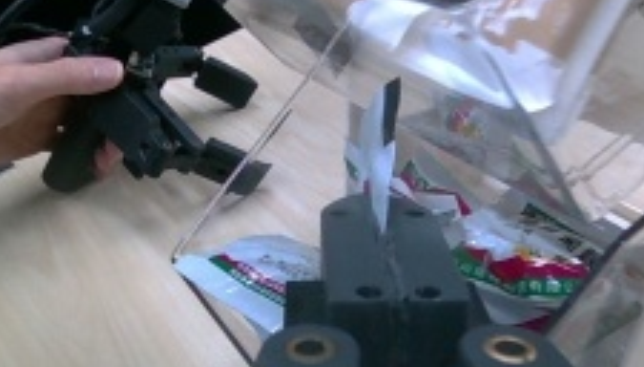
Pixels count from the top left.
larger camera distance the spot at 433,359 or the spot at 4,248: spot at 4,248
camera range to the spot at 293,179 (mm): 382
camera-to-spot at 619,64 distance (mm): 114
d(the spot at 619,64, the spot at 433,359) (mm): 69
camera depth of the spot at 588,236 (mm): 214
